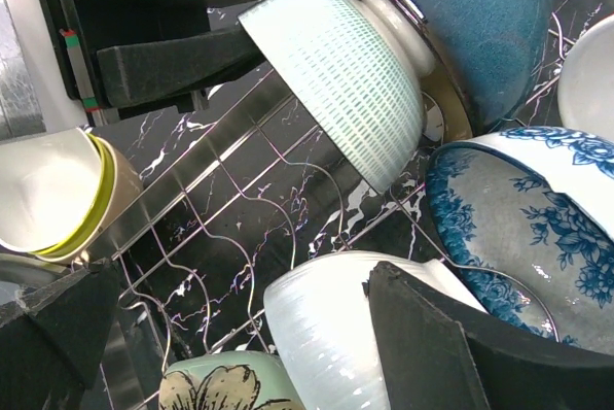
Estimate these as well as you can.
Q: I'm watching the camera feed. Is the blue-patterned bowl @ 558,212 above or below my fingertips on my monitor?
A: Above.
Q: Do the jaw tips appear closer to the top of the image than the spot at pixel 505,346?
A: Yes.
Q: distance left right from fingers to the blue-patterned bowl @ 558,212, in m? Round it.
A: Right by 0.14 m.
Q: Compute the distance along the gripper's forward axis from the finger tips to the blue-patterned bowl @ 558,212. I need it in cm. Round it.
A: 5 cm.
